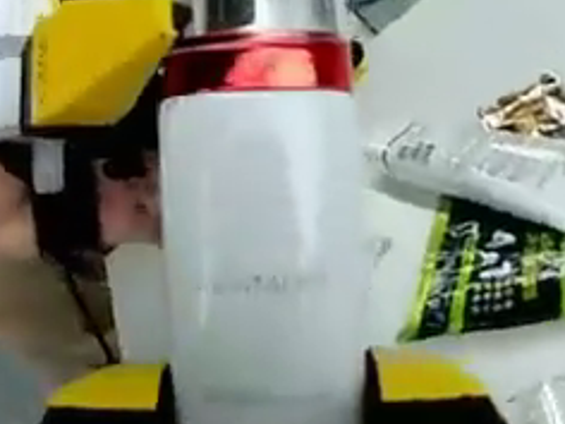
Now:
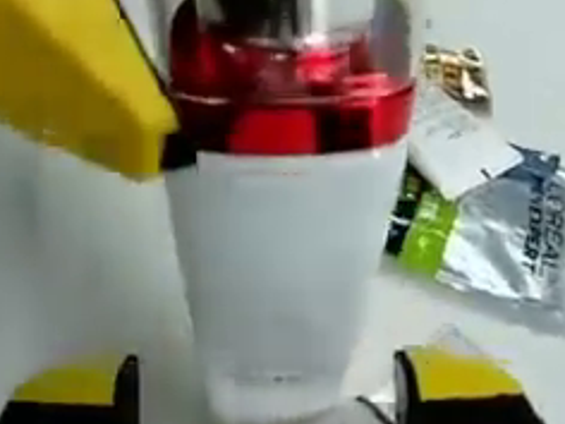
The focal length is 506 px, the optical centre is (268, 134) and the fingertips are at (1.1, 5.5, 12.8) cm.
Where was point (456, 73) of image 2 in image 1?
[542, 106]
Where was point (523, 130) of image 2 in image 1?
out of view
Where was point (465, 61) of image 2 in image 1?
[544, 88]
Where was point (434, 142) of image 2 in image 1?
[548, 188]
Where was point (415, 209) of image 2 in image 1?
[559, 260]
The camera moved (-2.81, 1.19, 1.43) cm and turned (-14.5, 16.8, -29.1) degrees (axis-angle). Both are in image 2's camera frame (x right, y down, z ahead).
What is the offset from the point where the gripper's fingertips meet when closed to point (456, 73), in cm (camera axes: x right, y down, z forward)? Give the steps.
Match in image 1: (542, 106)
Lens distortion: too large to triangulate
Depth by eye ≈ 30.9 cm
Right of the camera ≈ 12.1 cm
Down from the camera ≈ -3.9 cm
From the fingertips = (right, down, depth) - fingertips = (12.1, -3.9, 30.9) - (1.1, 5.5, 12.8) = (11.0, -9.4, 18.1) cm
Between the fingers? no
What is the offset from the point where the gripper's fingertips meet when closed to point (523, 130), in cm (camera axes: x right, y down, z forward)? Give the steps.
Match in image 1: out of view, so can't triangulate
Depth by eye ≈ 27.2 cm
Right of the camera ≈ 15.0 cm
Down from the camera ≈ -0.2 cm
From the fingertips = (right, down, depth) - fingertips = (15.0, -0.2, 27.2) - (1.1, 5.5, 12.8) = (13.9, -5.7, 14.4) cm
Between the fingers? no
